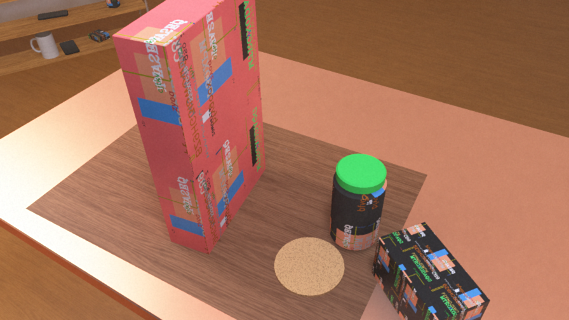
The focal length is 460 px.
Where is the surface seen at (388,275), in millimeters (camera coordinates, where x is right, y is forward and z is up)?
(124, 542, -137)

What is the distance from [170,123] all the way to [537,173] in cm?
58.2

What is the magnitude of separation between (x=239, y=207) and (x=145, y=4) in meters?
1.993

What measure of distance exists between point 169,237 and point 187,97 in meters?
0.252

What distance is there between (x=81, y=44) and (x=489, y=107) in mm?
2023

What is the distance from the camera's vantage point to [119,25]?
2595 millimetres

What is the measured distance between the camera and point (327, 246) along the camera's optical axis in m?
0.620

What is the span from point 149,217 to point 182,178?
172 mm

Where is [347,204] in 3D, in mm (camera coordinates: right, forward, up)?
(77, 560, -54)

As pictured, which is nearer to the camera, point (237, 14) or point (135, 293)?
point (237, 14)

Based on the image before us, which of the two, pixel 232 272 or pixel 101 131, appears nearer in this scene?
pixel 232 272

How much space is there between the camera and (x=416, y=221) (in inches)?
25.84

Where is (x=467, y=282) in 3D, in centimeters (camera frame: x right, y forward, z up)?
(19.9, 49.4, -13.3)

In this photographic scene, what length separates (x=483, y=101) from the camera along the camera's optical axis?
1.949 meters

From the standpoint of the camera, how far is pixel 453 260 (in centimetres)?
51.7

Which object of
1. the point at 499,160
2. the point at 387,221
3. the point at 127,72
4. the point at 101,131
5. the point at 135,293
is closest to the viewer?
the point at 127,72

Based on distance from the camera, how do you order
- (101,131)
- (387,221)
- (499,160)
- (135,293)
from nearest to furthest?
(135,293), (387,221), (499,160), (101,131)

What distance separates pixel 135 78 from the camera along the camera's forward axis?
1.502 feet

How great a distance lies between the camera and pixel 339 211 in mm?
578

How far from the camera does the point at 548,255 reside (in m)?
0.607

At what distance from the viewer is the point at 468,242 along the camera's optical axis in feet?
2.054

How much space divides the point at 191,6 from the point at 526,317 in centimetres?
52.4
